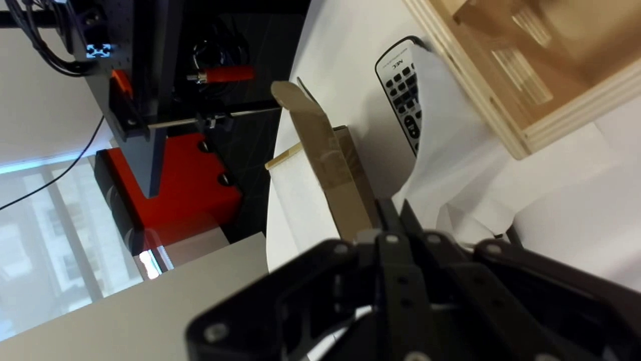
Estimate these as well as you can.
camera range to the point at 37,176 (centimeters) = 216.5
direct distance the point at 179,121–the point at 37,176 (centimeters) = 228.8
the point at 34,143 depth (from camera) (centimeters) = 202.7
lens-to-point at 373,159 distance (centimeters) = 39.3
